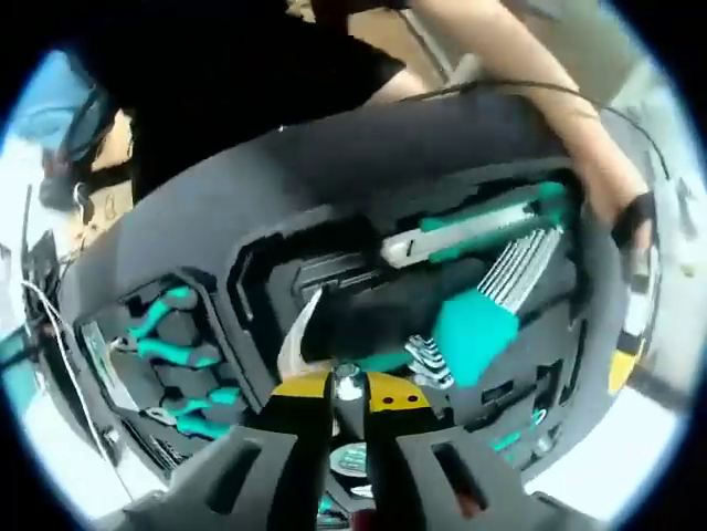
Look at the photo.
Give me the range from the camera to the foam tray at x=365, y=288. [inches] ~4.8 inches
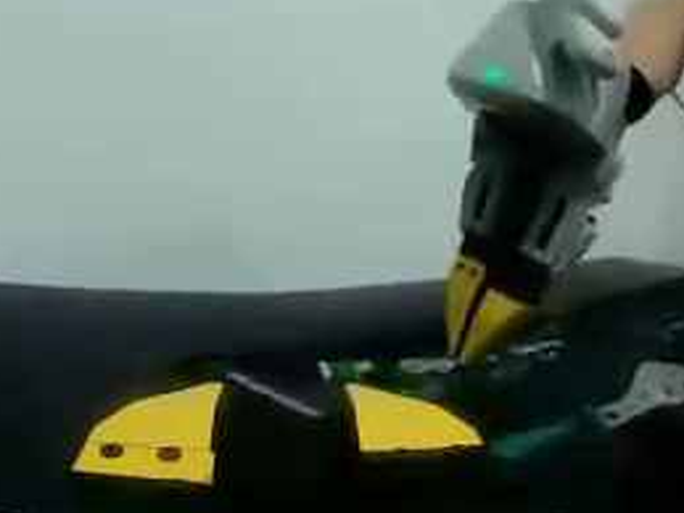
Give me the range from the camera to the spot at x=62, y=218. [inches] ~18.2 inches
